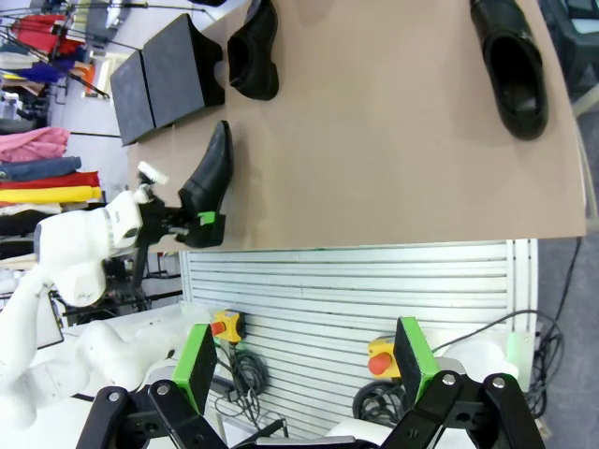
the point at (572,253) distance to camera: 97 cm
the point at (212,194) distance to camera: 68 cm
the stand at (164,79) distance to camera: 75 cm
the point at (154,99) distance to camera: 79 cm
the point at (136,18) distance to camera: 283 cm
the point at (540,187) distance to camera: 39 cm
